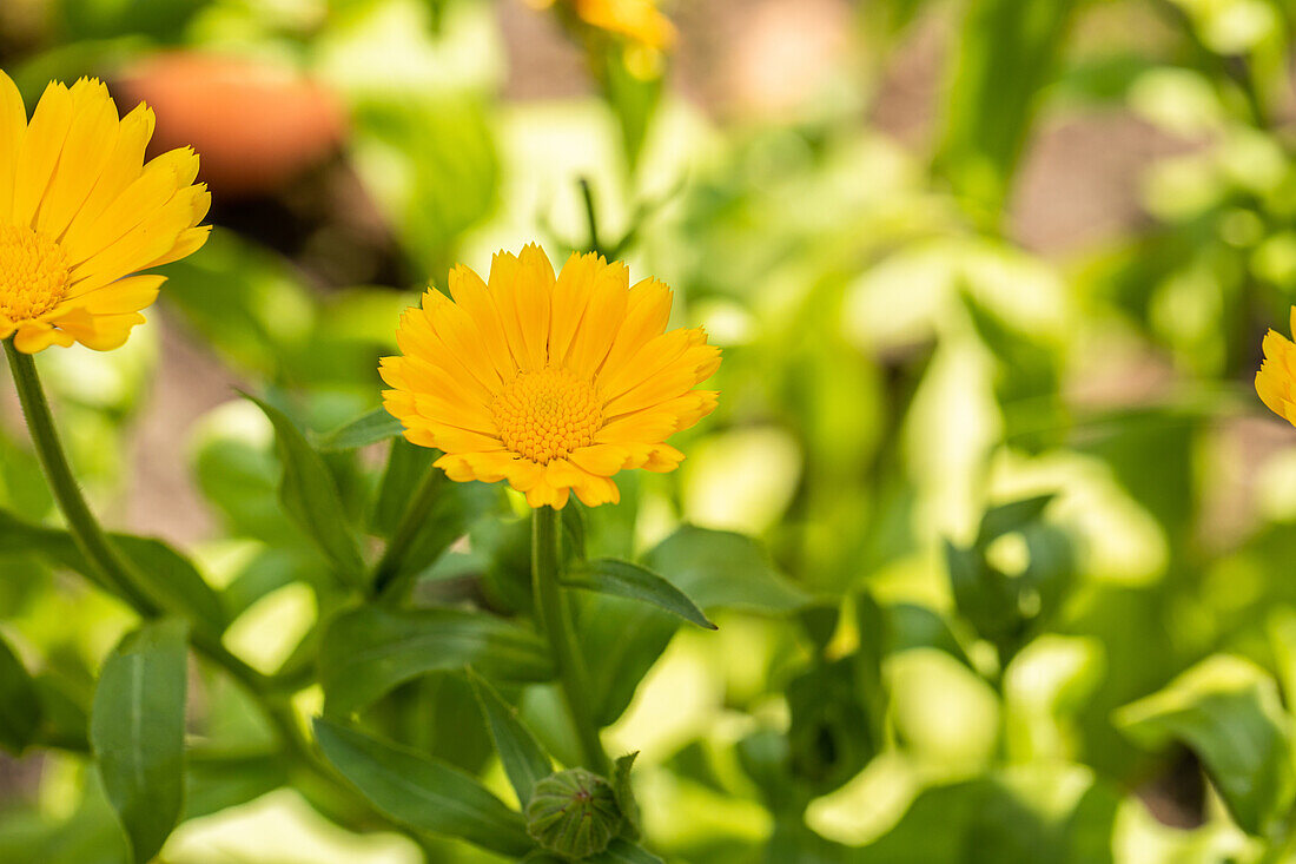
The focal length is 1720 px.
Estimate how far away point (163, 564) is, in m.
0.32
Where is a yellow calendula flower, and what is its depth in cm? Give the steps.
Location: (549, 375)
Opposite edges: (381, 370), (715, 394)
Size in pixels = √((715 − 381)² + (394 − 370)²) = 335 px
Real size ≈ 4.9 cm
Distance from the camera = focal length × real size / size in pixels = 1720 × 4.9 / 335 = 25.2 cm
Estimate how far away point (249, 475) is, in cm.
40.7
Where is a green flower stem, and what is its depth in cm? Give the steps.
Location: (562, 634)
Opposite edges: (536, 510), (594, 770)
Size in pixels = √((594 − 536)² + (770 − 510)²) = 266 px
Real size ≈ 4.4 cm
Distance from the camera = focal length × real size / size in pixels = 1720 × 4.4 / 266 = 28.5 cm
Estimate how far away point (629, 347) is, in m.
0.26
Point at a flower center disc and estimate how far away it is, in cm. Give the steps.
Location: (547, 414)
Opposite edges: (494, 420), (599, 409)
Size in pixels = √((599 − 494)² + (420 − 409)²) = 106 px
Real size ≈ 1.5 cm
Distance from the camera = focal length × real size / size in pixels = 1720 × 1.5 / 106 = 24.3 cm
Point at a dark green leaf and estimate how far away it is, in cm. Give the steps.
Location: (144, 732)
Opposite edges: (141, 862), (150, 622)
Size in pixels = √((150 − 141)² + (862 − 622)²) = 240 px
Real size ≈ 3.9 cm
Distance from the camera = focal length × real size / size in pixels = 1720 × 3.9 / 240 = 27.9 cm
